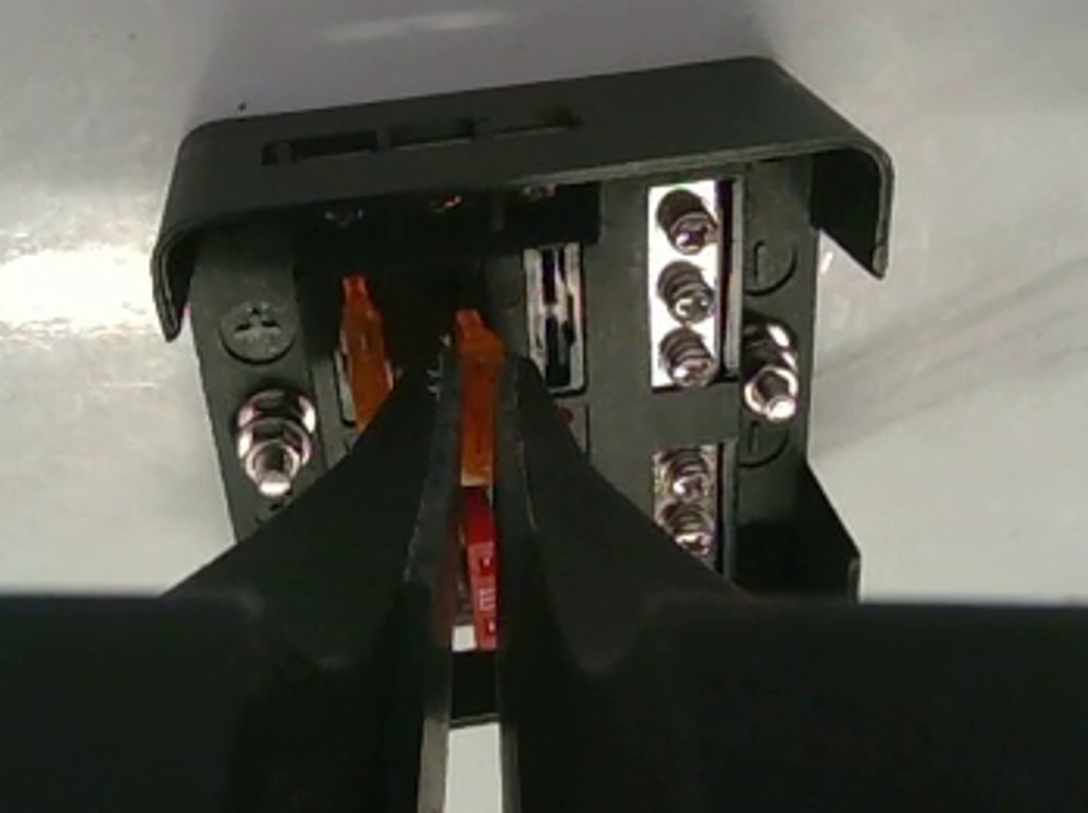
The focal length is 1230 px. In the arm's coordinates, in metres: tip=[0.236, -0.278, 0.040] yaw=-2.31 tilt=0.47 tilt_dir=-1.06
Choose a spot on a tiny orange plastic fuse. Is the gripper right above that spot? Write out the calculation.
Tiny orange plastic fuse: at (363, 331)
Spot straight below the gripper: (416, 330)
Offset right in the image: about -0.007 m
Offset up in the image: about 0.002 m
Image right, in the arm's axes = (cos(yaw), sin(yaw)) = (cos(-2.31), sin(-2.31)) = (-0.674, -0.739)
Image up, in the arm's axes = (-sin(yaw), cos(yaw)) = (0.739, -0.674)
Move = offset right * image right + offset up * image up = -0.007 * (-0.674, -0.739) + 0.002 * (0.739, -0.674) = (0.006, 0.004) m
New position = tip + move = (0.236, -0.278) + (0.006, 0.004) = (0.242, -0.274) m
Length of the move = sqrt(0.006^2 + 0.004^2) = 0.007 m
Lined up (within 0.02 m)? 0.007 < 0.02, so yes
